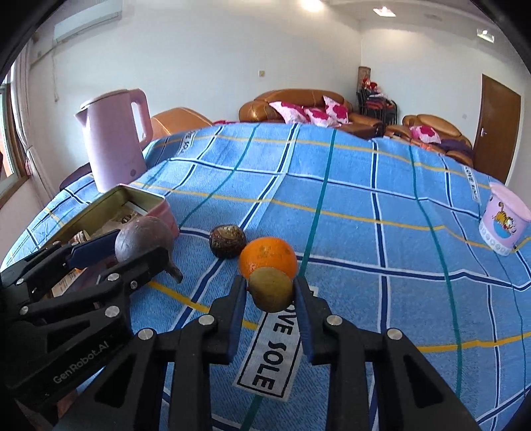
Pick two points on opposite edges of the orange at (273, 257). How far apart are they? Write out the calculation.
Real size ≈ 4.5 cm
Opposite edges: (239, 258), (296, 257)
Size in the image = sqrt((296 - 239)^2 + (258 - 257)^2) = 57 px
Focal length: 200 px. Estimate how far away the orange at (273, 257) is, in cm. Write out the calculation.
Depth = focal length * real size / size in the image = 200 * 4.5 / 57 = 15.8 cm
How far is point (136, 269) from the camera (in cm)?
9.9
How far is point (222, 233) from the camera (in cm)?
19.3
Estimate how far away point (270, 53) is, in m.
1.984
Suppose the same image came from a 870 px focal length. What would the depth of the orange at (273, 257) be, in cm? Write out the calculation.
Depth = focal length * real size / size in the image = 870 * 4.5 / 57 = 68.7 cm
